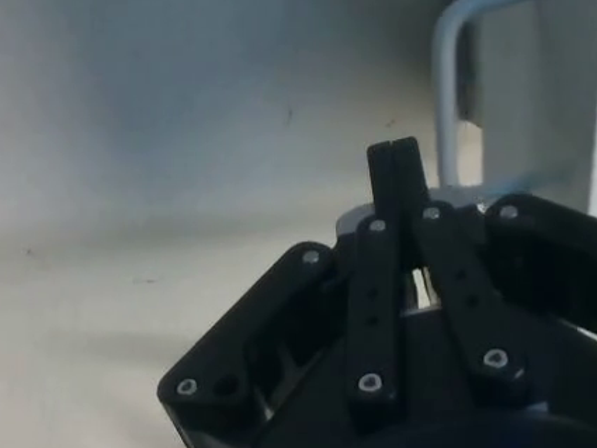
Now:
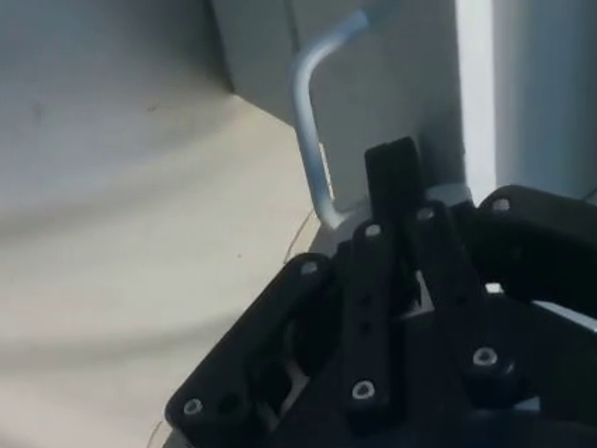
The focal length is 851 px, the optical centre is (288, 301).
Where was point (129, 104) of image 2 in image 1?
[372, 115]
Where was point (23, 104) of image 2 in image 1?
[279, 101]
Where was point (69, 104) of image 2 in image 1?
[319, 107]
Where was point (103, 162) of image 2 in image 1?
[336, 171]
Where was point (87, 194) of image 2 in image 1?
[315, 201]
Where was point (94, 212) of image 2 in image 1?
[318, 221]
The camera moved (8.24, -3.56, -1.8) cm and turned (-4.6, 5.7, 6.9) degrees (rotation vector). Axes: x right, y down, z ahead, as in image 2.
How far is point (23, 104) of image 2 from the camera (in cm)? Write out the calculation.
In image 1: (279, 101)
Lens distortion: small
With the camera's turn undone = (279, 101) rotated by (4.6, -5.7, -6.9) degrees = (164, 33)
Parallax in x = 164 - 23 = 141 px
Pixels from centre = 164 - 288 = -124 px
Depth = (focal length × move right - pixels from centre × move ahead) / parallax = (851 × 8.24 - (-124) × (-1.8)) / 141 = (7012.24 - 223.2) / 141 = 6789.04 / 141 = 48.1 cm
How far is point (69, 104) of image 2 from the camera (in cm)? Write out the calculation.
In image 1: (319, 107)
Lens distortion: small
With the camera's turn undone = (319, 107) rotated by (4.6, -5.7, -6.9) degrees = (206, 36)
Parallax in x = 206 - 69 = 137 px
Pixels from centre = 206 - 288 = -82 px
Depth = (focal length × move right - pixels from centre × move ahead) / parallax = (851 × 8.24 - (-82) × (-1.8)) / 137 = (7012.24 - 147.6) / 137 = 6864.64 / 137 = 50.1 cm
